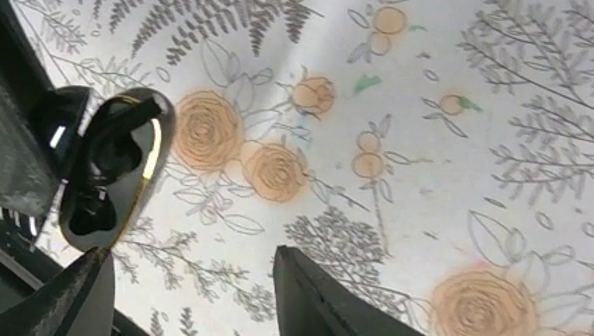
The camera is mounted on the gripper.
<question>Are the camera and pixel x=341, y=216 separated by more than 10cm? (Y/N)</question>
<answer>Y</answer>
<question>Are the camera and pixel x=300, y=137 separated by more than 20cm? (Y/N)</question>
<answer>Y</answer>
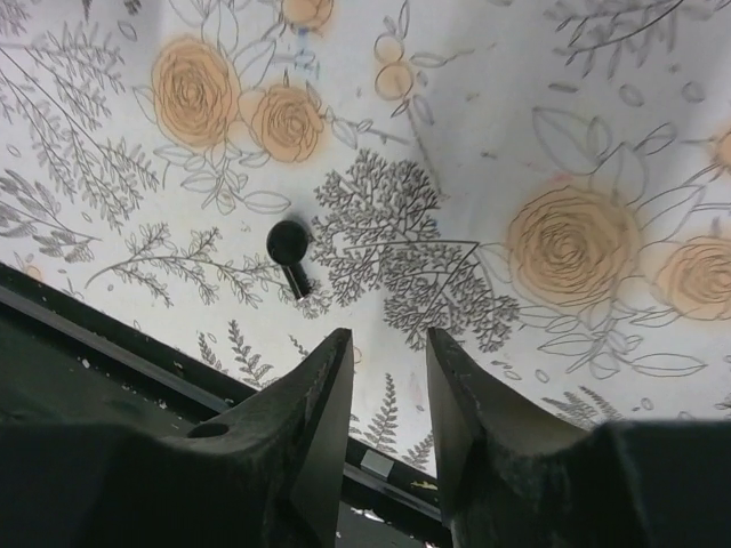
<question>Are the camera and pixel x=695, y=46 separated by more than 20cm? (Y/N)</question>
<answer>N</answer>
<question>Are the camera and pixel x=589, y=56 separated by more than 7.6cm? (Y/N)</question>
<answer>Y</answer>
